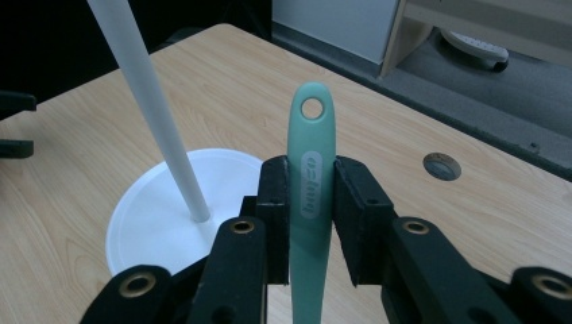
estimated 3D distance, the mint-green spatula at x=312, y=196 to the handle at x=312, y=169: 0.010 metres.
the surface at x=449, y=150 distance from the surface at x=498, y=119: 1.217 metres.
straight-line distance the surface at x=230, y=135 to the surface at x=77, y=46: 1.227 metres.
the handle at x=312, y=169 observed depth: 0.098 metres.
estimated 3D distance, the surface at x=267, y=196 to the surface at x=72, y=234: 0.353 metres.
depth at the mint-green spatula at x=312, y=196: 0.102 metres.
nearer of the surface at x=498, y=119 and the surface at x=449, y=150: The surface at x=449, y=150.
